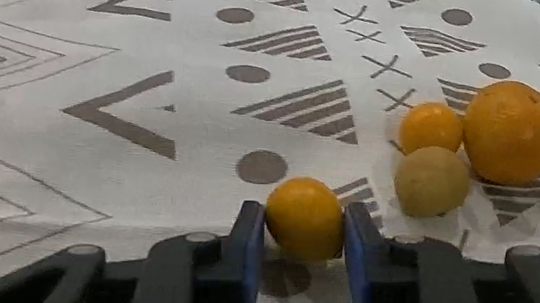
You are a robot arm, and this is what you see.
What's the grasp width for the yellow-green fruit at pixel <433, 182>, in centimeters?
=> I'd put it at 2.8 centimeters.
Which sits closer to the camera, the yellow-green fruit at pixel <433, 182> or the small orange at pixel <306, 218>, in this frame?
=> That's the small orange.
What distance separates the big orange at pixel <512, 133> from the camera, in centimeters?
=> The camera is 19.3 centimeters from the big orange at pixel <512, 133>.
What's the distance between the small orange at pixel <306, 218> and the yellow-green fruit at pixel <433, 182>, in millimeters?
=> Straight line: 57 millimeters.
